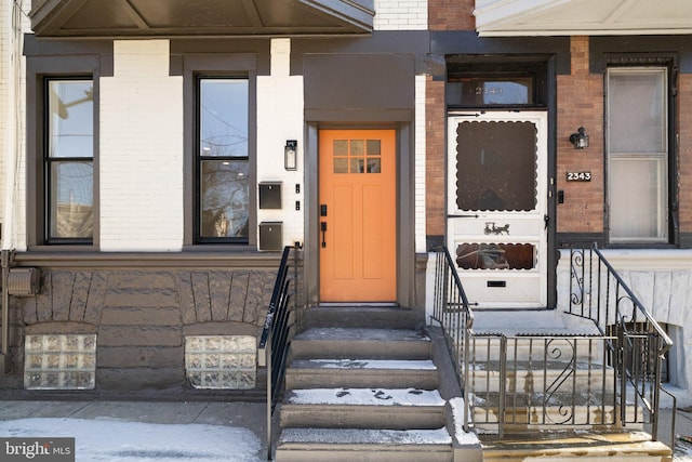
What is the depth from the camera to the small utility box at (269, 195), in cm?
527.7
